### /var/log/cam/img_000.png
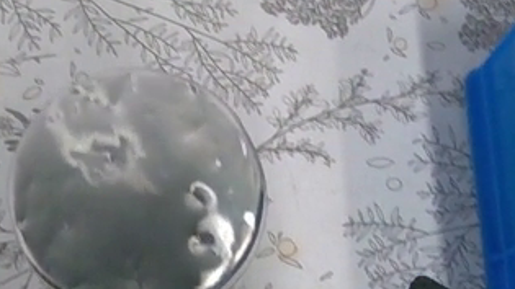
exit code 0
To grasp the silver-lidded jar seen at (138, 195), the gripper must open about 5.4 cm.
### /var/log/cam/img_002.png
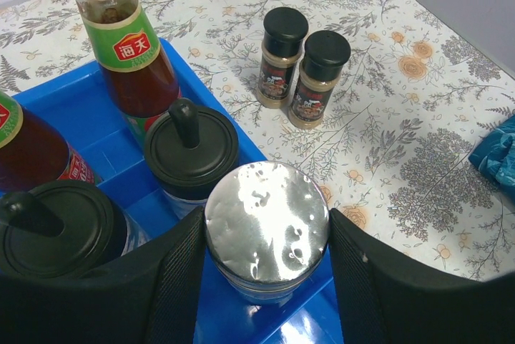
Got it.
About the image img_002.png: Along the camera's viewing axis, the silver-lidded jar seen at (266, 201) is 13.5 cm out.
